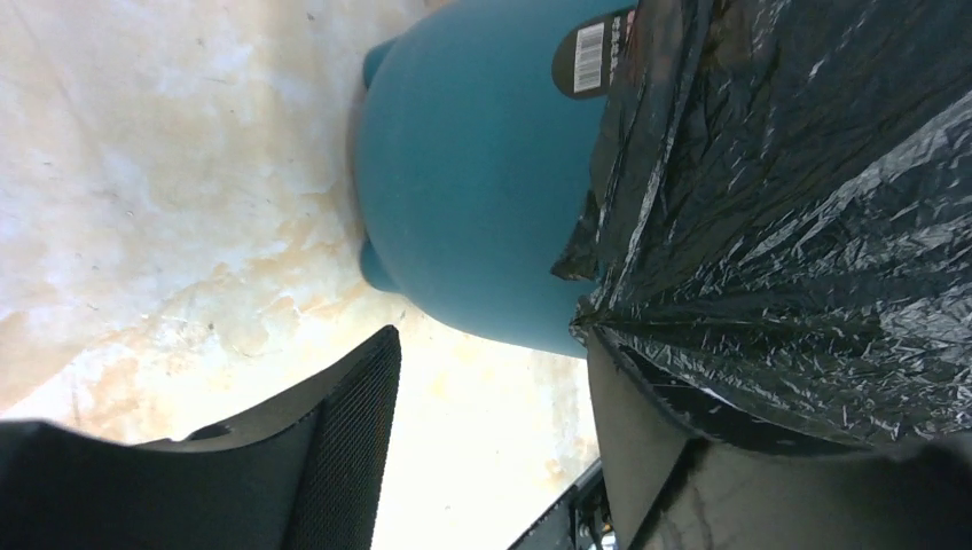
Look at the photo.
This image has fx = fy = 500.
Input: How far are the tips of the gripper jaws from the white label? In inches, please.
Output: 4.1 inches.
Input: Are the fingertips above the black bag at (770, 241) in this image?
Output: No.
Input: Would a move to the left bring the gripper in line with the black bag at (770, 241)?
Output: No.
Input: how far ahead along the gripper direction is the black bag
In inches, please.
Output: 0.2 inches.
